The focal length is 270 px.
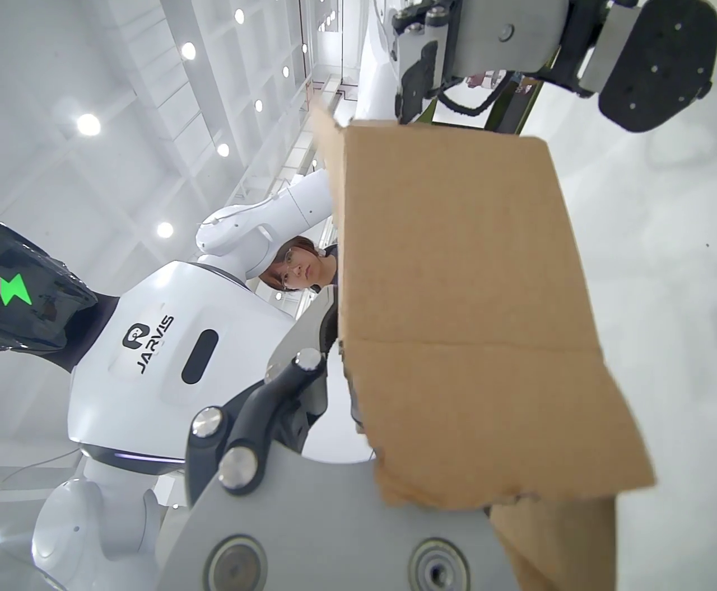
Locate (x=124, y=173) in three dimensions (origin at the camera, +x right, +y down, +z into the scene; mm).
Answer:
(-3211, -1612, 3726)

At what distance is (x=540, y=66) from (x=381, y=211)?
14.6cm

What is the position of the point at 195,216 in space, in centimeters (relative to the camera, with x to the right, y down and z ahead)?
(-268.2, -119.3, 468.6)

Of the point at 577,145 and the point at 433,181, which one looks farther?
the point at 577,145

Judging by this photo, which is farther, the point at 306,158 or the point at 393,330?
the point at 306,158

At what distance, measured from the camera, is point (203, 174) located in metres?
4.763

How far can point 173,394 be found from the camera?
309 millimetres

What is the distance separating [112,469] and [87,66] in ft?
16.571

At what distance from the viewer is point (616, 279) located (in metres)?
0.244

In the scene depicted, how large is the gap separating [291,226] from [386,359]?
49.9cm

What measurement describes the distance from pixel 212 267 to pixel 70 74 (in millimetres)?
4746

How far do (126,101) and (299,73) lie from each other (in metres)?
4.127

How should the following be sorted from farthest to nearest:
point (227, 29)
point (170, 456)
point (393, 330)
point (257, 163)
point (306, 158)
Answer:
point (306, 158) → point (257, 163) → point (227, 29) → point (170, 456) → point (393, 330)

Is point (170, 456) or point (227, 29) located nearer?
point (170, 456)

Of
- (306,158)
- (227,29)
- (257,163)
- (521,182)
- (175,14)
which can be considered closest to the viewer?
(521,182)

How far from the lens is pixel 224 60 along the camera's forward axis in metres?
4.372

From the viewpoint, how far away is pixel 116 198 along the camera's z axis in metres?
3.630

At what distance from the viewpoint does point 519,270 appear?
7.2cm

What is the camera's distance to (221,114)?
465.3 cm

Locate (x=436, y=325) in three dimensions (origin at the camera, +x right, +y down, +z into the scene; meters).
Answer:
(0.022, 0.010, 0.065)

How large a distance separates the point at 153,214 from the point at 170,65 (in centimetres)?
224.9

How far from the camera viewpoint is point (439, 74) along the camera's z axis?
0.429 feet

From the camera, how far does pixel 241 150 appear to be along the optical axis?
531.8 centimetres
